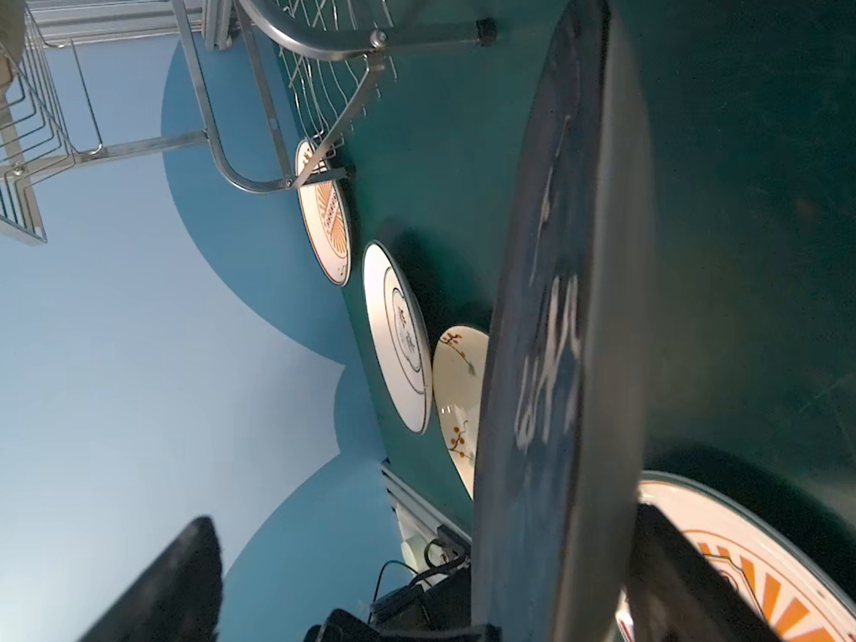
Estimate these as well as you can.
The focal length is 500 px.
Can you tell me how I should move the hand, sideways, vertically and forward or back, to get to the white orange-sunburst plate at x=765, y=567? (in cm) A rough figure will do.
Answer:
right 17, down 14 and forward 9
